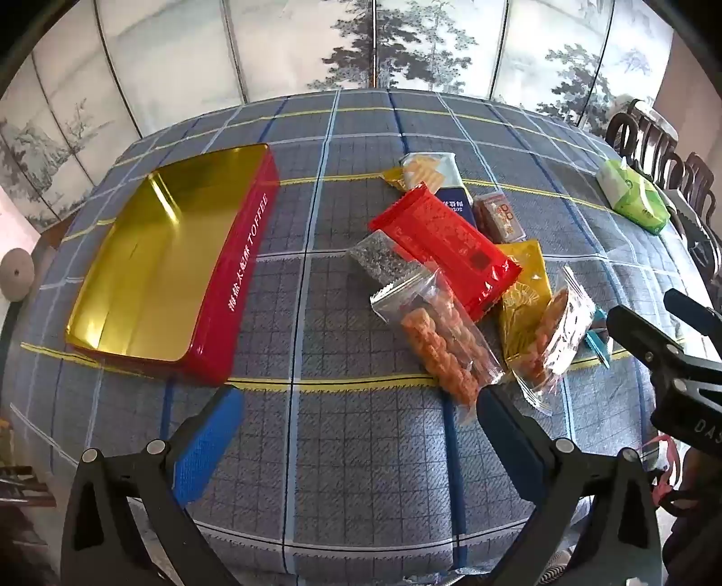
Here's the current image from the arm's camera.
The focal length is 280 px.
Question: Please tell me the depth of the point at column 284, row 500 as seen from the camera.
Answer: About 13.7 cm

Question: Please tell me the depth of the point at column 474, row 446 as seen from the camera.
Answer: About 15.0 cm

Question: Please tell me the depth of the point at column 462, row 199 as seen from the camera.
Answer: About 21.9 cm

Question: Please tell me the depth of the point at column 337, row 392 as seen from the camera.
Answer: About 17.4 cm

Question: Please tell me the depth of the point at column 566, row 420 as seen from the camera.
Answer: About 15.4 cm

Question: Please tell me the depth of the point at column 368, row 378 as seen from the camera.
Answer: About 17.7 cm

